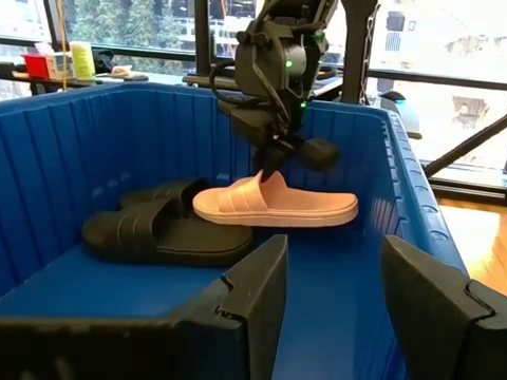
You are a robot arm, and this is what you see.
**In a horizontally flipped, selfie-style version of this photo, is the black slide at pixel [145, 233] on the right or left?
A. right
B. left**
A. right

**Someone directly in front of the camera, looking back at it, wants to face the black slide. Should they turn left or right?
A. right
B. left**
A. right

